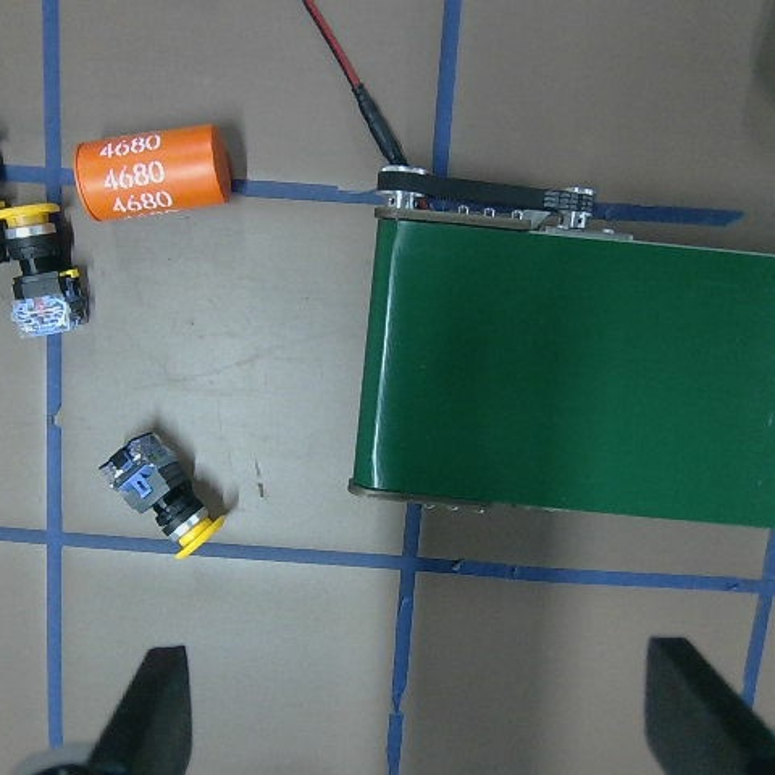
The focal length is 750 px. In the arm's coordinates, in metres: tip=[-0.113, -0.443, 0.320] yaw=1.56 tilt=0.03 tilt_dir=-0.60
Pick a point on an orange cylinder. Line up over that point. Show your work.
Orange cylinder: at (146, 173)
Going straight down, the gripper lands at: (387, 429)
Gap right in the image ≈ -0.133 m
Gap up in the image ≈ 0.145 m
Image right, in the arm's axes = (cos(yaw), sin(yaw)) = (cos(1.56), sin(1.56)) = (0.011, 1.000)
Image up, in the arm's axes = (-sin(yaw), cos(yaw)) = (-1.000, 0.011)
Move = gap right · image right + gap up · image up = -0.133 · (0.011, 1.000) + 0.145 · (-1.000, 0.011) = (-0.146, -0.131) m
Target = tip + move = (-0.113, -0.443) + (-0.146, -0.131) = (-0.259, -0.574) m
Distance to move = √((-0.146)² + (-0.131)²) = 0.196 m
Already lined up (within 0.02 m)? 0.196 ≥ 0.02, so no
